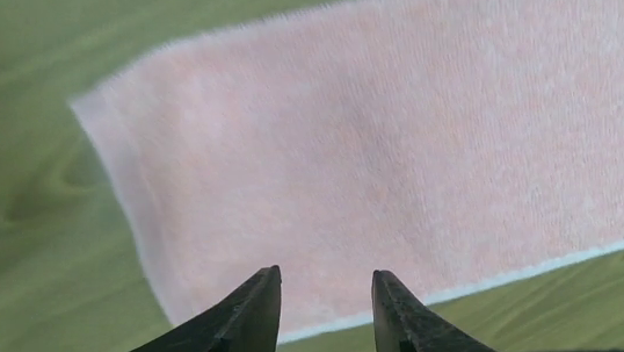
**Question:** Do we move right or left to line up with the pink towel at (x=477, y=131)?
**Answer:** Right.

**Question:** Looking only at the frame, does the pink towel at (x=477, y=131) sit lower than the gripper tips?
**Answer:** No.

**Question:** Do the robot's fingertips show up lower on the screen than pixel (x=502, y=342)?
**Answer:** No.

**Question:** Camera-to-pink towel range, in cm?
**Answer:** About 25.4 cm.

